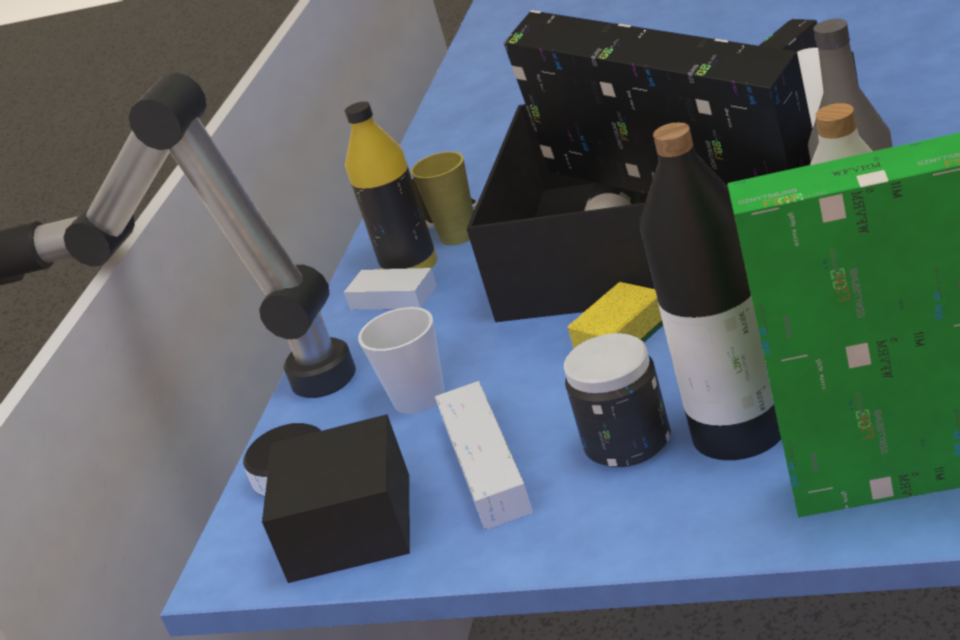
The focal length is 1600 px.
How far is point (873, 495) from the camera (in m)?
1.337
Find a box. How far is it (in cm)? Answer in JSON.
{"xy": [652, 85], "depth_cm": 162.6}
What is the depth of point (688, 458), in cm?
146.2
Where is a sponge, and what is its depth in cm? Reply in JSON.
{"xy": [619, 315], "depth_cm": 163.2}
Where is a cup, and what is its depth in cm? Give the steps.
Position in the image: (445, 194)
Opposite edges: (435, 154), (452, 245)
Apparent size = sqrt((452 - 435)**2 + (245 - 154)**2) = 93 px
Actual size ~ 11.3 cm
Distance from the camera = focal length * actual size / apparent size = 1600 * 11.3 / 93 = 194.4 cm
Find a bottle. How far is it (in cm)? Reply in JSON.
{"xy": [706, 303], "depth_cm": 135.7}
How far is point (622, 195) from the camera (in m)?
1.812
